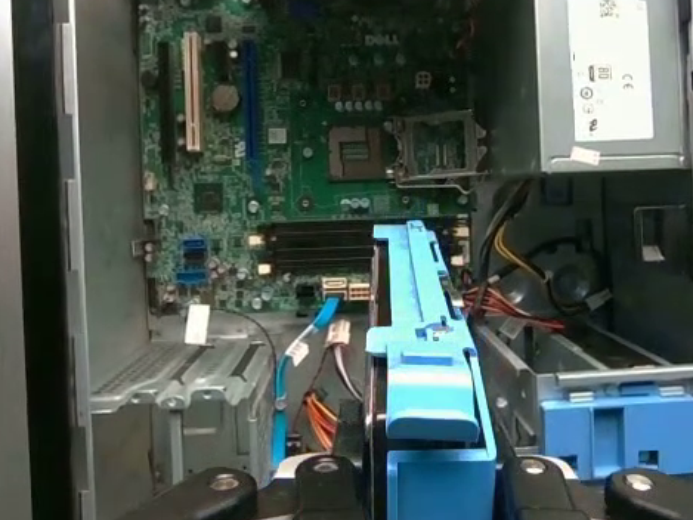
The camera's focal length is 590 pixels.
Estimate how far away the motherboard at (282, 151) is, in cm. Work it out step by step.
Physical size ≈ 24.7 cm
Endpoints: (142, 151), (478, 151)
Apparent size = 478 - 142 = 336 px
Distance from the camera = focal length * physical size / apparent size = 590 * 24.7 / 336 = 43.4 cm
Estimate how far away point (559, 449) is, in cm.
29.2
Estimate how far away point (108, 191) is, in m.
0.376
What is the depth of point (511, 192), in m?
0.445
